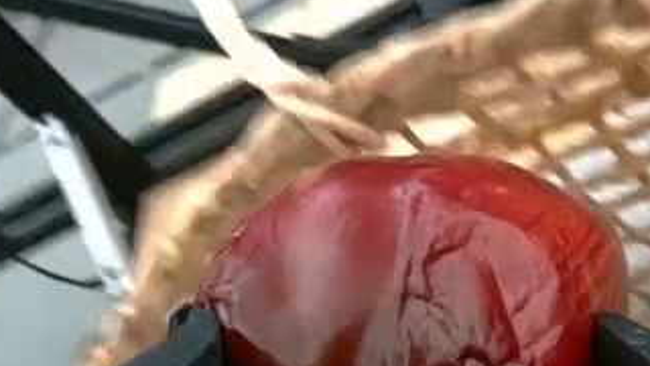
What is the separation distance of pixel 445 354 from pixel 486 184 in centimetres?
2.9

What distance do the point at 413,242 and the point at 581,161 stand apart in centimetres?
20.6

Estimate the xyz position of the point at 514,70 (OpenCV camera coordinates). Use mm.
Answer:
(66, -39, 227)

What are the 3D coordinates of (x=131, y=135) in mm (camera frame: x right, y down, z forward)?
(-186, -45, 649)

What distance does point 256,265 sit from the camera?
101 millimetres

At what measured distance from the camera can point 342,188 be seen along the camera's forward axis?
0.333 feet

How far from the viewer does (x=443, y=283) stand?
0.308ft

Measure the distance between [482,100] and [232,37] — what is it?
0.305ft

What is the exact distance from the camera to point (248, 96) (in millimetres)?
610

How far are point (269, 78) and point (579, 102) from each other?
4.59 inches

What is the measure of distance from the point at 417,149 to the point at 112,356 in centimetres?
13.3

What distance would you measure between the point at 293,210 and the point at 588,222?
5.0cm

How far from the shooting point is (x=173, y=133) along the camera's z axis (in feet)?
2.067

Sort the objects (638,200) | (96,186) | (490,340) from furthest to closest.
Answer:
(96,186) → (638,200) → (490,340)

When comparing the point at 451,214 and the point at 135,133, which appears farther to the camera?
the point at 135,133

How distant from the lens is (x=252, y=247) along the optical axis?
103 mm

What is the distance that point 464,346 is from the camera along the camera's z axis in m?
0.091

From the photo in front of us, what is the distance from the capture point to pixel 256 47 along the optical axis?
237 mm

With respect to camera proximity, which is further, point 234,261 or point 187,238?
point 187,238

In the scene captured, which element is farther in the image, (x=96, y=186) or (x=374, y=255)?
(x=96, y=186)

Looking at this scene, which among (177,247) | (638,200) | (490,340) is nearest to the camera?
(490,340)

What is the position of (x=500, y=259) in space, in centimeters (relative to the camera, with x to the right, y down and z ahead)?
(2.6, 1.1, 9.6)

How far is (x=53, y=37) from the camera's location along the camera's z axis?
56.8 centimetres
